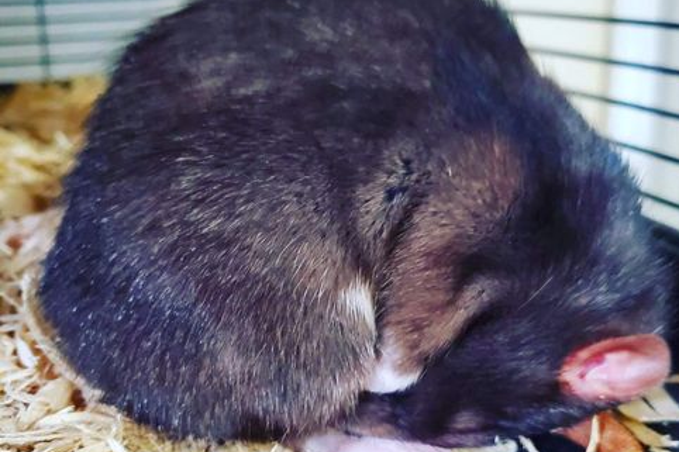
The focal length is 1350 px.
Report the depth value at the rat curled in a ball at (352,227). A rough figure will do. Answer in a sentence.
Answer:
It's 0.27 m away.
